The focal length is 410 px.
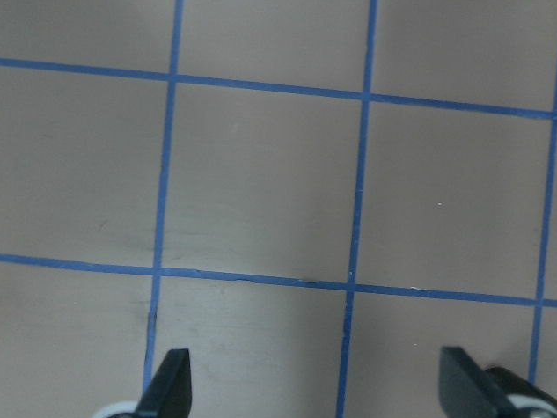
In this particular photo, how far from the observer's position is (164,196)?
502 millimetres

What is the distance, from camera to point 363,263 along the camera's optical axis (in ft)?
1.661

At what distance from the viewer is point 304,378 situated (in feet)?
1.658

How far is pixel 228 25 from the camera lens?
503mm

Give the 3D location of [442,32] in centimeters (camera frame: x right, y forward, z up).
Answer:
(20.5, 50.8, 22.2)

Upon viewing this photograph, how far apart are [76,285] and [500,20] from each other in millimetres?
623

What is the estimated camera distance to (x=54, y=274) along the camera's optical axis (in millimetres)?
499

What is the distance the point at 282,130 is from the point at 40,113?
0.970 feet

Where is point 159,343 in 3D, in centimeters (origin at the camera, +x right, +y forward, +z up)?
(-14.6, 50.2, -16.6)

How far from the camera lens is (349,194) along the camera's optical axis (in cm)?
50.6

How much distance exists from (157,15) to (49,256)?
0.324 m

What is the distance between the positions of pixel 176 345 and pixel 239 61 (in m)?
0.359

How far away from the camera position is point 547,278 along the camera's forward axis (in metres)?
0.511

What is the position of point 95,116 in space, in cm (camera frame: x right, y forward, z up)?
(-22.4, 50.0, 11.3)

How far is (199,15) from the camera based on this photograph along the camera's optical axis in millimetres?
503

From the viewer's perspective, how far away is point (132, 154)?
501mm

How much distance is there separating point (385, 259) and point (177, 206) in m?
0.267

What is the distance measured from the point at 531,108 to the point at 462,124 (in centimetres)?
9.1
